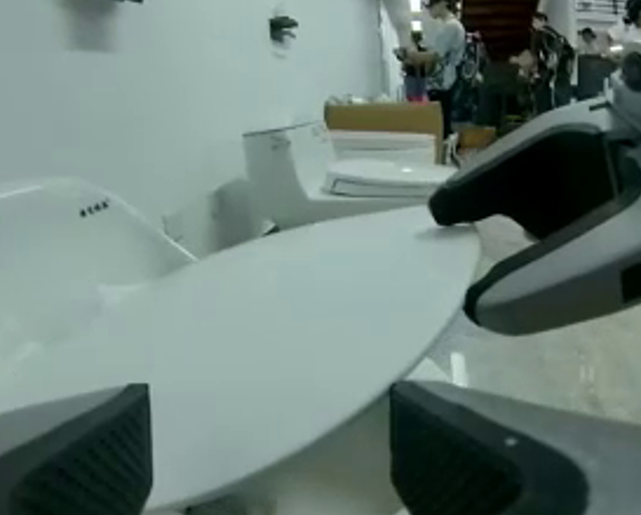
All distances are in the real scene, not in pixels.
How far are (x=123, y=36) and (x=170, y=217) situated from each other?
1.731 feet

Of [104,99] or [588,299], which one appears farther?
[104,99]

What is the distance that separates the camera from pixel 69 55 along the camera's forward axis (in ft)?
1.913

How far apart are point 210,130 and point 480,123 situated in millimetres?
4243

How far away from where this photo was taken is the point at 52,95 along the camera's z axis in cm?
56.9

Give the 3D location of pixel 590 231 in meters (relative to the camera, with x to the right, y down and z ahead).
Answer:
(0.107, -0.008, 0.126)

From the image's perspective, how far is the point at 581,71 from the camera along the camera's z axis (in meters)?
3.647

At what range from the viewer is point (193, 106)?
103.1 cm

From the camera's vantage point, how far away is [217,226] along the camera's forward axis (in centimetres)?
124.9

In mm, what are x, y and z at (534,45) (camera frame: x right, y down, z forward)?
(2534, -2351, 3406)

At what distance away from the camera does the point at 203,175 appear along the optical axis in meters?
1.131

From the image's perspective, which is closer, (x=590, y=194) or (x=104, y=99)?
(x=590, y=194)

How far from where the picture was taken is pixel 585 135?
0.157 meters

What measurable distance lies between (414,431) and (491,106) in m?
5.020

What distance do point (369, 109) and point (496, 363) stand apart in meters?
1.868

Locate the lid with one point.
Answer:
(280, 325)

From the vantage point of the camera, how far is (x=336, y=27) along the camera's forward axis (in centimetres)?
257.7

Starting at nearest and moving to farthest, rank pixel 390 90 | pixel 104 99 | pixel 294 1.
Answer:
pixel 104 99 < pixel 294 1 < pixel 390 90
